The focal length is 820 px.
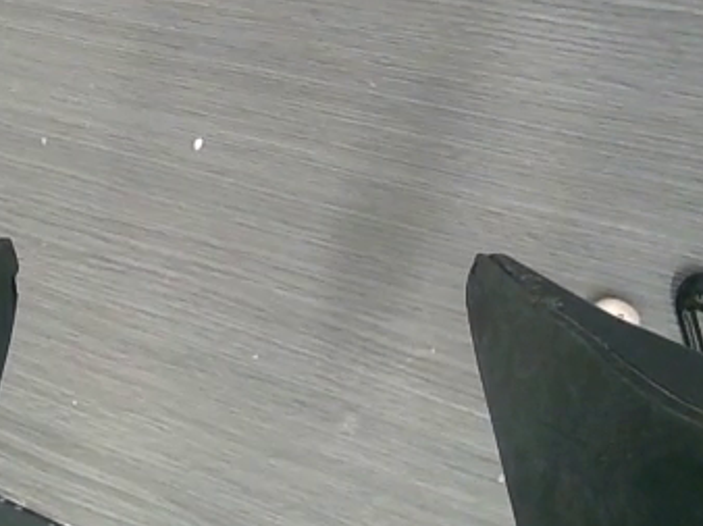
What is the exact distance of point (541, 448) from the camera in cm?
11.9

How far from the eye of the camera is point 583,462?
4.12 inches

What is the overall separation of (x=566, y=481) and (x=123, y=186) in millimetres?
292

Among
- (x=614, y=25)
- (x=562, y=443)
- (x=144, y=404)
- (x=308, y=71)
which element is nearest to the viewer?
(x=562, y=443)

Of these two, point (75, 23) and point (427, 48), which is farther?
point (75, 23)

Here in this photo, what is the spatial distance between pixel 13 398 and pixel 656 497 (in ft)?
1.165

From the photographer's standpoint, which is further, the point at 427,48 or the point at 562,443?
the point at 427,48

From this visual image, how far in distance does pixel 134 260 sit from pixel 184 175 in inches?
1.81

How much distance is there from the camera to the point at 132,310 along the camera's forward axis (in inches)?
14.46

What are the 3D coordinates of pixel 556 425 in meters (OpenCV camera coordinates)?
(0.026, 0.021, 0.113)

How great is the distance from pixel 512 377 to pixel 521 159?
21.1cm

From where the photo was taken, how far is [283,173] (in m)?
0.348

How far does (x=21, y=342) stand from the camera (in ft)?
1.247

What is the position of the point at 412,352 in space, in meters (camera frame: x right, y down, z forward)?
(0.024, 0.035, 0.342)

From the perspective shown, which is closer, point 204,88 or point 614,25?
point 614,25

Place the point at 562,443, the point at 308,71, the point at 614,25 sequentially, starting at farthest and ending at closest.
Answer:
the point at 308,71
the point at 614,25
the point at 562,443

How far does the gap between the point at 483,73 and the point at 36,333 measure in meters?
0.236

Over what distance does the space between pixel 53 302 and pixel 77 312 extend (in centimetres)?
1.4

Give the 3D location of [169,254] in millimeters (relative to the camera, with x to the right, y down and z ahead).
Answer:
(-82, -4, 361)

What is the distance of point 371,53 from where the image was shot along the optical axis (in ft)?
1.104

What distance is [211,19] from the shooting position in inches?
13.78

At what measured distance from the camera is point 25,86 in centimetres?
37.2

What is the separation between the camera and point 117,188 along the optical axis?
0.365 metres
